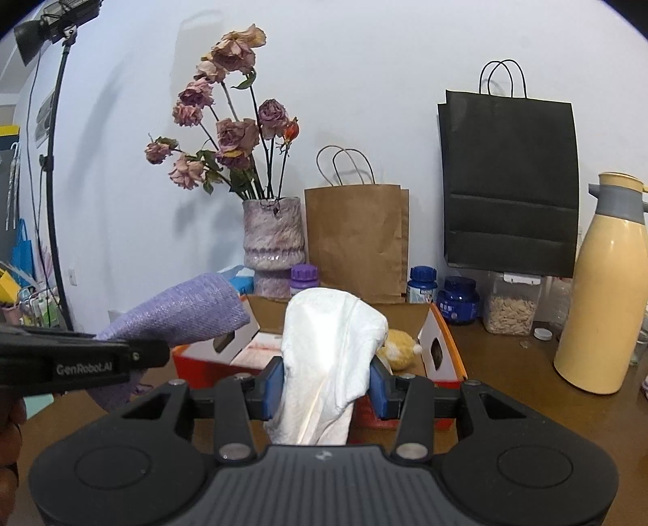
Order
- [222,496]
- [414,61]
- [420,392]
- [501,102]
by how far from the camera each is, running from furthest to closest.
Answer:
[414,61], [501,102], [420,392], [222,496]

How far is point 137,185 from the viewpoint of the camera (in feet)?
2.734

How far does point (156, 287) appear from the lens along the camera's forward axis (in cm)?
92.7

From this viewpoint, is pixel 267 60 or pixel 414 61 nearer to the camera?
pixel 414 61

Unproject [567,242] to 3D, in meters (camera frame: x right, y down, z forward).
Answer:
(0.429, -0.088, 0.400)

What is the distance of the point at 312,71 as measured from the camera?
22.16 inches

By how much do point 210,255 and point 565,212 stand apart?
0.854 m

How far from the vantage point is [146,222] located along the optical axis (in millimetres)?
862

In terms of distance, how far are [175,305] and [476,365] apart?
416 millimetres

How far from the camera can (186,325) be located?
0.198 m

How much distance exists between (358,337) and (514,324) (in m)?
0.489

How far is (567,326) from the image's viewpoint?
347 mm

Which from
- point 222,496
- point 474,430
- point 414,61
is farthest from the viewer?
point 414,61

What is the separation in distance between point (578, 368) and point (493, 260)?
0.780 ft

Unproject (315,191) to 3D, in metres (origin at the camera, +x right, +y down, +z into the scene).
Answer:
(-0.020, -0.207, 0.600)

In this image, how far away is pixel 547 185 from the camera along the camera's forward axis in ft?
1.285

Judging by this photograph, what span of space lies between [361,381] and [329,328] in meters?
0.036

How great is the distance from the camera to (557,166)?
0.372 metres

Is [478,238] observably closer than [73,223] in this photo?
Yes

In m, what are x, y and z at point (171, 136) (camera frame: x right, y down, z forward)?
(-0.463, -0.471, 0.737)

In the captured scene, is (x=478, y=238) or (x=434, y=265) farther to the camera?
(x=434, y=265)

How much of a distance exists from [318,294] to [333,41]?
0.681m

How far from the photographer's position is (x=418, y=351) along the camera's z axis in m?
0.378
